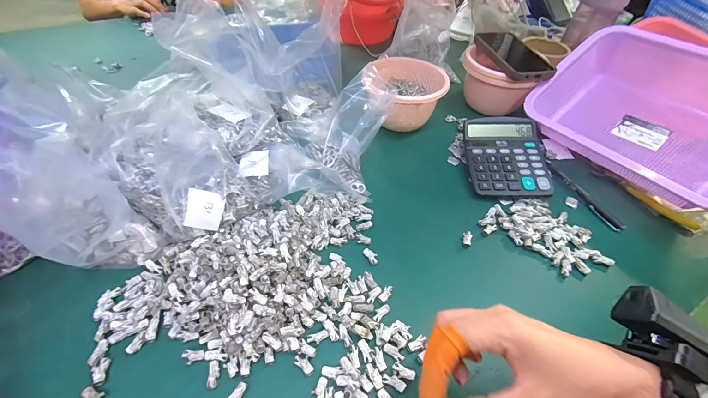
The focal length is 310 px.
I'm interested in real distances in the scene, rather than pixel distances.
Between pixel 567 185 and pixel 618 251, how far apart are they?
12.1cm

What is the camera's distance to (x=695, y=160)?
51.2 cm

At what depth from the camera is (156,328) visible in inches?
12.51

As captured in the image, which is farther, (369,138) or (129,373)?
(369,138)

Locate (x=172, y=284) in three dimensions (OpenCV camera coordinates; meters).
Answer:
(-0.199, 0.094, 0.336)

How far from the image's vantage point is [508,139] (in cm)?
51.1

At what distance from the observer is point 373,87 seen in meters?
0.467

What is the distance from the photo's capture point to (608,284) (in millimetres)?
378

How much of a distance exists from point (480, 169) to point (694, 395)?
32.9cm

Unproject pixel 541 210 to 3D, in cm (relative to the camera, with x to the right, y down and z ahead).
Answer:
(27.4, 1.7, 44.9)

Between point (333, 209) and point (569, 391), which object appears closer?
point (569, 391)

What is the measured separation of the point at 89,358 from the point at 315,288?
0.223 meters

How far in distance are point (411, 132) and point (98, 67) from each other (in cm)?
69.7

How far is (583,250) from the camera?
1.324ft

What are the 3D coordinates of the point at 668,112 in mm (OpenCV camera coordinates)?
(544, -149, 531)

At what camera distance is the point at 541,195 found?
0.458 meters

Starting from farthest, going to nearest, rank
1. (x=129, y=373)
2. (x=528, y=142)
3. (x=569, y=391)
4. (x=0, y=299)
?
(x=528, y=142) → (x=0, y=299) → (x=129, y=373) → (x=569, y=391)

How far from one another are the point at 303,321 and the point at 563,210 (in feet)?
1.321

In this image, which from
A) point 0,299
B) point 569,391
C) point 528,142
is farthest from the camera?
point 528,142

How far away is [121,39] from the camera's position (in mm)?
771

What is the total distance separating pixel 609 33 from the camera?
52.5cm

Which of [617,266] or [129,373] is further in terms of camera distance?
[617,266]

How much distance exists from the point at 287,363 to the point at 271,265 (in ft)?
0.325
